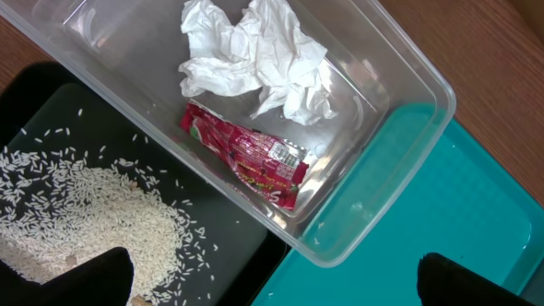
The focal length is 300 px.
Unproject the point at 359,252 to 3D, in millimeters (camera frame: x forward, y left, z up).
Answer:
(350, -103, -117)

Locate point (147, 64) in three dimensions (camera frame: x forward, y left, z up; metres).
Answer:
(0.290, 0.120, 0.085)

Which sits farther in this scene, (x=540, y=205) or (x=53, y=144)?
(x=540, y=205)

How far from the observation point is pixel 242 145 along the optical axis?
0.296 meters

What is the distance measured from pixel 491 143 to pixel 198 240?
38.9 centimetres

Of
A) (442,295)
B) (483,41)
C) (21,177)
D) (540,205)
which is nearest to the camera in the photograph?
(442,295)

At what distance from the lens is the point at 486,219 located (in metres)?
0.386

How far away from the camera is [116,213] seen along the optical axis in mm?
292

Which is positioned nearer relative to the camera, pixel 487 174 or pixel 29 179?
pixel 29 179

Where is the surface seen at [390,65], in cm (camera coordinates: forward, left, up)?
(28.5, -11.3, 8.3)

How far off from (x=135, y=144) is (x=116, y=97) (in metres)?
0.098

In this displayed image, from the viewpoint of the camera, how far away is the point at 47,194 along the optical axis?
27.9 cm

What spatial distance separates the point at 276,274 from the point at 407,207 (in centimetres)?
17.8

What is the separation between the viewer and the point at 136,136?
0.962ft

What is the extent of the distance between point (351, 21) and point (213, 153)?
177 mm

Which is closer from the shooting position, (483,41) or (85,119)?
(85,119)

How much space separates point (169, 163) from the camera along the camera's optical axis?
30.0 centimetres

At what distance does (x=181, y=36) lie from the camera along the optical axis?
0.968 ft

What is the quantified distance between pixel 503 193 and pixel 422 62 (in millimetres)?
272

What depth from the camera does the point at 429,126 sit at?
258mm

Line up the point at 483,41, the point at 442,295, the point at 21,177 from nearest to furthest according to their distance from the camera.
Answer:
the point at 442,295 < the point at 21,177 < the point at 483,41

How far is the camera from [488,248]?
38.9 centimetres

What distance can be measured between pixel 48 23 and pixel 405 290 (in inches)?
18.53
